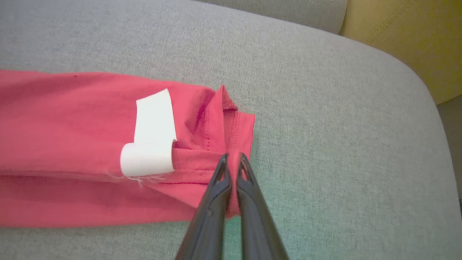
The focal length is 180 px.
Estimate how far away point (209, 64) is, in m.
0.175
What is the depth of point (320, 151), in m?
0.160
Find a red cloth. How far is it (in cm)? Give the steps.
Location: (68, 112)
Endpoints: (127, 75), (127, 224)
Size in pixels = 224 − 75 = 149 px
True size ≈ 10.8 cm
Depth = focal length × true size ÷ size in pixels = 180 × 10.8 ÷ 149 = 13.0 cm
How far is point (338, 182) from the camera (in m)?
0.154
